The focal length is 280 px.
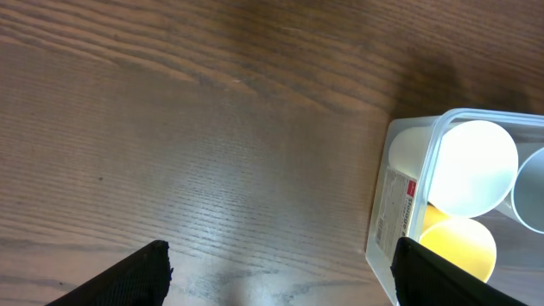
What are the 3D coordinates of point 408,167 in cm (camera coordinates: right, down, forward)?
(11.6, 1.2, 23.5)

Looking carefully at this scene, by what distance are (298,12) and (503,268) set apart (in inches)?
14.99

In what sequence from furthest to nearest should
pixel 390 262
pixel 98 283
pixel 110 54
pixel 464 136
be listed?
1. pixel 110 54
2. pixel 390 262
3. pixel 464 136
4. pixel 98 283

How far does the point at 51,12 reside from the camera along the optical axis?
0.254m

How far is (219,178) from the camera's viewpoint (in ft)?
0.949

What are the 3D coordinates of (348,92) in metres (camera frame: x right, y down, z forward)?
(0.078, -0.061, 0.285)

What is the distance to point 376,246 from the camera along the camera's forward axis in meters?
0.276

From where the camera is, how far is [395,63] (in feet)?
0.932

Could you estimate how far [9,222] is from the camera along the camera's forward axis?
280 millimetres

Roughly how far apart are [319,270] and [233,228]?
0.359ft

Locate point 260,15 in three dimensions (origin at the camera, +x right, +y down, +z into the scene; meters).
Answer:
(-0.011, -0.132, 0.268)

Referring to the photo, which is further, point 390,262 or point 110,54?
point 110,54

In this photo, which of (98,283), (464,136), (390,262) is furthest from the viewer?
(390,262)

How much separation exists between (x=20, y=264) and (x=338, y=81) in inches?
14.75

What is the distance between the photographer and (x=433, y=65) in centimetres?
28.7

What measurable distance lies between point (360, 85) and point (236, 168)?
15.3cm

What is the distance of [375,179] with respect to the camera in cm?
30.2

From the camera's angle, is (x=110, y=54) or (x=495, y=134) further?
(x=110, y=54)

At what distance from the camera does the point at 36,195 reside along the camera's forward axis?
278mm

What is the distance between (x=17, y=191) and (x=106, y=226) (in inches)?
3.50

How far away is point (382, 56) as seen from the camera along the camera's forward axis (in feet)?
0.925

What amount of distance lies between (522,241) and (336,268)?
0.230 m

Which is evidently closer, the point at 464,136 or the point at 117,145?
the point at 464,136
